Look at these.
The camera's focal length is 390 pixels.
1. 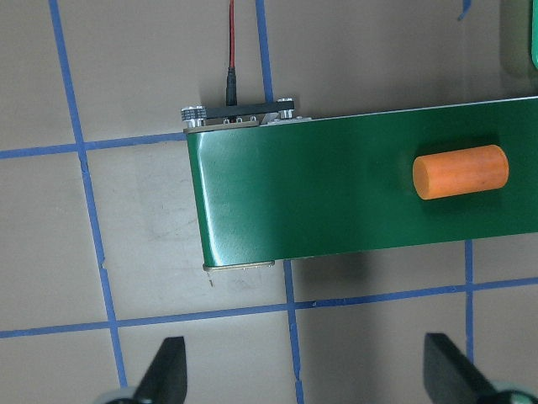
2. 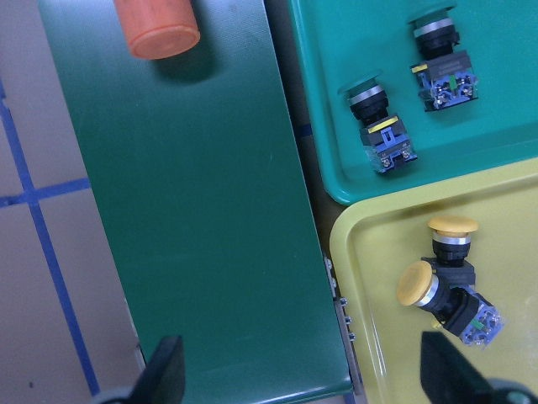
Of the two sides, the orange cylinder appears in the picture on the left.
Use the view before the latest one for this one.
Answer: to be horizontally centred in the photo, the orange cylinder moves left.
